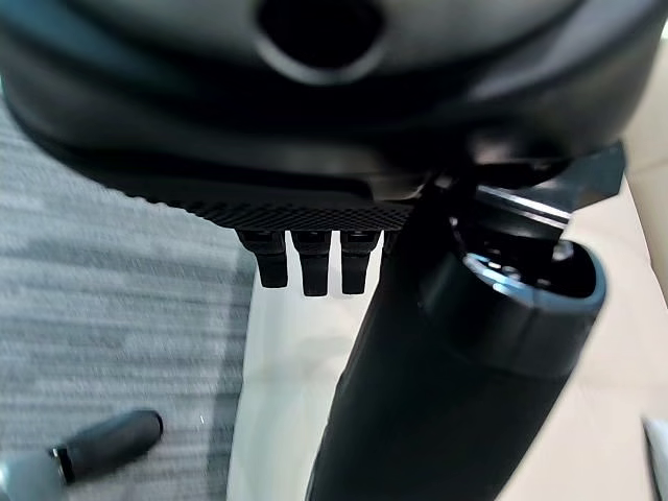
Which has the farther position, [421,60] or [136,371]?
[136,371]

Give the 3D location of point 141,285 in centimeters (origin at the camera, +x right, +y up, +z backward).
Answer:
(-39.8, -4.3, -60.7)

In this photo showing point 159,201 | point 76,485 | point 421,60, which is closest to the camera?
point 421,60

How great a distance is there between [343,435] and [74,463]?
65.0cm

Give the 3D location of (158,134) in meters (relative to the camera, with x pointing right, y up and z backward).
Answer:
(-0.033, 0.022, -0.054)

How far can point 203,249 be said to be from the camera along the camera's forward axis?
2.156 feet

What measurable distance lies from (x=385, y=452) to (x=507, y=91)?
0.09m

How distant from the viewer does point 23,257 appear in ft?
1.82

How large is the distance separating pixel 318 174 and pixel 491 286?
4.0cm

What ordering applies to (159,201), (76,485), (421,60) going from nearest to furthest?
1. (421,60)
2. (159,201)
3. (76,485)

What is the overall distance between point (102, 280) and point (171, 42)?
2.291ft

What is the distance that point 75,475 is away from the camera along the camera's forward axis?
49.3 centimetres

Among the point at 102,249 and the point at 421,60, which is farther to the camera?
the point at 102,249

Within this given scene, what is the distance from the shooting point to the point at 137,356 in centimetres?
57.5

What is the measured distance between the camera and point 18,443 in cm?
48.1

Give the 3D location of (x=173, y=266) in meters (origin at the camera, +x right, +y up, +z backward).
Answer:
(-0.349, -0.008, -0.631)

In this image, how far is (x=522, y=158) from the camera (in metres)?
0.06

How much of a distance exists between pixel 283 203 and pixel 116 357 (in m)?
0.66

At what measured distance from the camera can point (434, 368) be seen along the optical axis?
0.235 ft

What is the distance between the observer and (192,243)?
2.145ft

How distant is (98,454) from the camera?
508 mm

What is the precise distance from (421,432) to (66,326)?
2.294ft

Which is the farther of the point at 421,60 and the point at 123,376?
the point at 123,376
